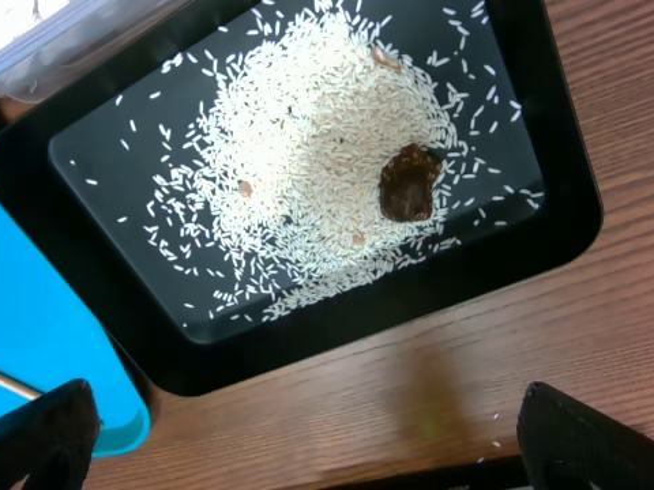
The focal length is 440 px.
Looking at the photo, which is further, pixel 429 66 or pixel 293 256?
pixel 293 256

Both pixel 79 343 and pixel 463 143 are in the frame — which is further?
pixel 79 343

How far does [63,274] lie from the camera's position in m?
0.244

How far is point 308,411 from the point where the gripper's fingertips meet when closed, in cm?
25.8

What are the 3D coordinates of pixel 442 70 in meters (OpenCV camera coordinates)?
(0.057, -0.087, 0.222)

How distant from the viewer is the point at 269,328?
0.968ft

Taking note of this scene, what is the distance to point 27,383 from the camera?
0.337 m

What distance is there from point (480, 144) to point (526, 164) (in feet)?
0.093

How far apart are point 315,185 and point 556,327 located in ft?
0.592

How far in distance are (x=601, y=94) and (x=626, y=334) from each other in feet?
0.510

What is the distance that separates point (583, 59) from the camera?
0.220 metres

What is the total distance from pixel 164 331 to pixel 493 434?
252 mm

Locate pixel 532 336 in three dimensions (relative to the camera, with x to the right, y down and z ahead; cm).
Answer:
(13.3, 6.0, 29.4)

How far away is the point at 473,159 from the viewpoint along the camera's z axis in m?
0.242

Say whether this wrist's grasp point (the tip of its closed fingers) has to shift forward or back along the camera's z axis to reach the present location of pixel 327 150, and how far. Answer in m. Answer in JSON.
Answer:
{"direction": "forward", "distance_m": 0.146}

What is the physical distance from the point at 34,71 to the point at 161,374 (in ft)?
0.609

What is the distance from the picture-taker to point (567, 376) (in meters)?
0.306

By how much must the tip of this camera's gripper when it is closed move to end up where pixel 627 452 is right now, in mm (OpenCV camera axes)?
(49, -4, -28)

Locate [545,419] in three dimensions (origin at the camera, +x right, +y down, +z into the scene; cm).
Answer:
(4.2, 3.4, 8.7)

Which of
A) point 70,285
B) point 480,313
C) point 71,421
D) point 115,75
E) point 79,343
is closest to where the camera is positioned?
point 71,421

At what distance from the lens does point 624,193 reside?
24.9cm

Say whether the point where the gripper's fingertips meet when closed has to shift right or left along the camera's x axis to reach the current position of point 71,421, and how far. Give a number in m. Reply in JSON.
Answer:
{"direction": "left", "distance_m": 0.045}

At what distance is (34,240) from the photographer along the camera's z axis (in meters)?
0.234

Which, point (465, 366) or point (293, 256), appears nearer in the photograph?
point (293, 256)

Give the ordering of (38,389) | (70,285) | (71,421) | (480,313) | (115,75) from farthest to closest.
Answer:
(38,389) > (480,313) > (70,285) > (115,75) > (71,421)

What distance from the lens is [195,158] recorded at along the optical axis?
24.8cm

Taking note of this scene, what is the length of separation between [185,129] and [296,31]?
7.9 centimetres
